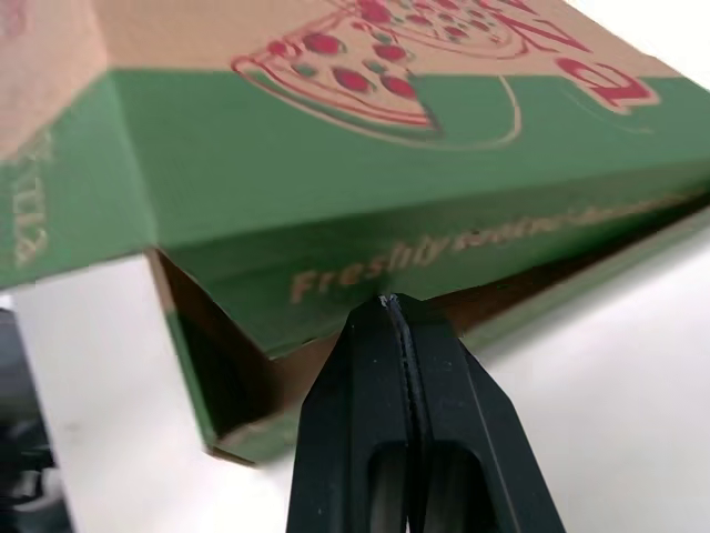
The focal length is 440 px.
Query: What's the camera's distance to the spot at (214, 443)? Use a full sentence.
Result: The estimated depth of the spot at (214, 443) from the camera is 4.7 in.
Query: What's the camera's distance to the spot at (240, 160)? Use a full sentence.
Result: The estimated depth of the spot at (240, 160) from the camera is 2.7 in.
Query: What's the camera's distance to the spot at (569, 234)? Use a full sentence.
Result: The estimated depth of the spot at (569, 234) from the camera is 5.1 in.
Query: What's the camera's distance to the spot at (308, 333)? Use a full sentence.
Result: The estimated depth of the spot at (308, 333) from the camera is 3.9 in.
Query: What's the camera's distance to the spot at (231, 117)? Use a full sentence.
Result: The estimated depth of the spot at (231, 117) from the camera is 3.0 in.
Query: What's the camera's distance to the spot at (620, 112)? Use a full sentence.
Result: The estimated depth of the spot at (620, 112) from the camera is 5.3 in.
